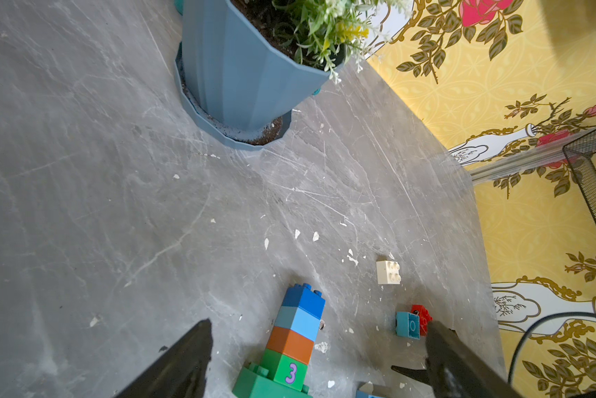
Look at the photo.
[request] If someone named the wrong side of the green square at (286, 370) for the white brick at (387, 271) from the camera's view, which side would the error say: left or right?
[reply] left
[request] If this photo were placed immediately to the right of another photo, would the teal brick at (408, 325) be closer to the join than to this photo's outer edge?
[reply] no
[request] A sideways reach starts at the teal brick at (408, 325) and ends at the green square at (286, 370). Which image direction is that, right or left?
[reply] left
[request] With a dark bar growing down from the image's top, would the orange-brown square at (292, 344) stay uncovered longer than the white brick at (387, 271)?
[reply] yes
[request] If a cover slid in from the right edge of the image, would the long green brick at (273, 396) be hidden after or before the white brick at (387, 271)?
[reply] after
